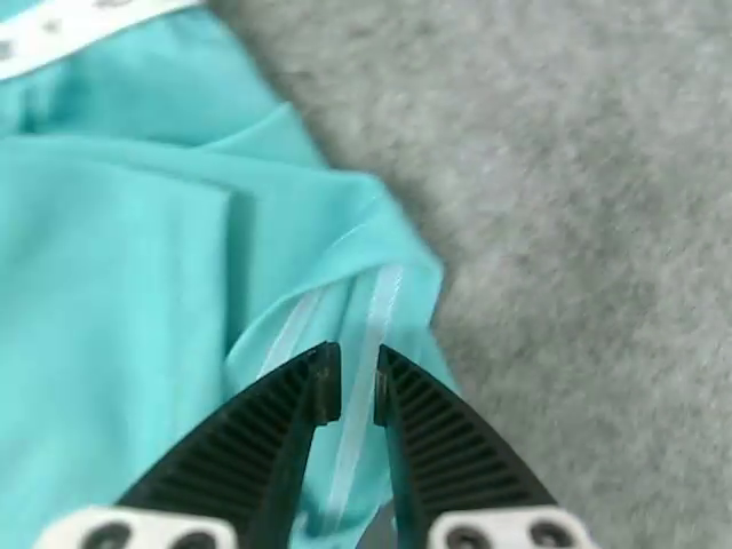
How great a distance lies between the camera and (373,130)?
140mm

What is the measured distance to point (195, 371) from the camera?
13.4cm

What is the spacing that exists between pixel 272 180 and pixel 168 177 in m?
0.03

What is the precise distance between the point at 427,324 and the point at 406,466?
0.06 metres

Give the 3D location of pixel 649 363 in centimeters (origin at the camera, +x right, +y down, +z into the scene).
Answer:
(8.7, 2.8, 16.6)

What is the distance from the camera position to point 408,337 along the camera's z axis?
0.14 m

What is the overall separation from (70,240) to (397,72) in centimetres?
9.3

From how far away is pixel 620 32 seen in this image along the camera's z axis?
146mm

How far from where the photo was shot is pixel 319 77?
13.5 cm

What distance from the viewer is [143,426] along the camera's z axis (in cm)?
13.6

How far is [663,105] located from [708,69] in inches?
0.69

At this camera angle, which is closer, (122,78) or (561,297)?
(122,78)

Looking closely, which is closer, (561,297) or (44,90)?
(44,90)

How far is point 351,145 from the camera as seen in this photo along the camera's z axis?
140mm

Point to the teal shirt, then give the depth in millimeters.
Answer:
(127, 263), 130 millimeters

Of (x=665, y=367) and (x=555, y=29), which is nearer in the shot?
(x=555, y=29)

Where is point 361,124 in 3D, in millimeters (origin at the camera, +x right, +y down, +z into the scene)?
(-4, -41, 139)

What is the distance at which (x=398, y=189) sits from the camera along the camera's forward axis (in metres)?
0.14
